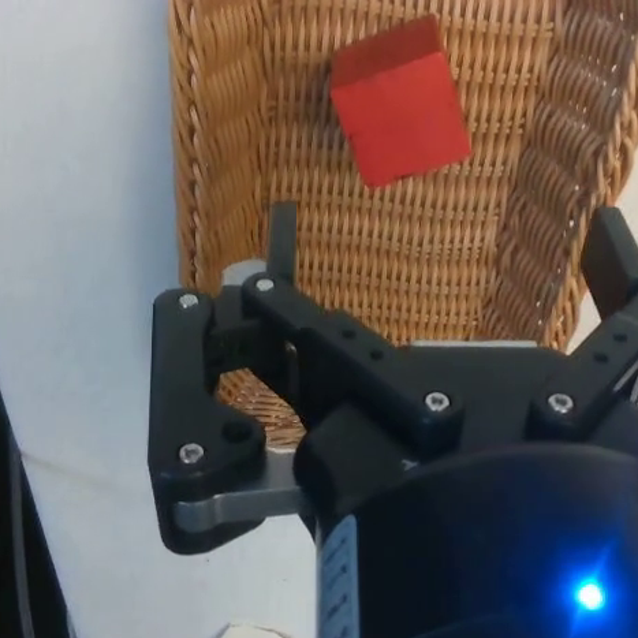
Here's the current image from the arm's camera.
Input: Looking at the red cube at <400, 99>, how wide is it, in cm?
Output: ~5.0 cm
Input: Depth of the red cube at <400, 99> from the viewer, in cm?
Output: ~34.7 cm
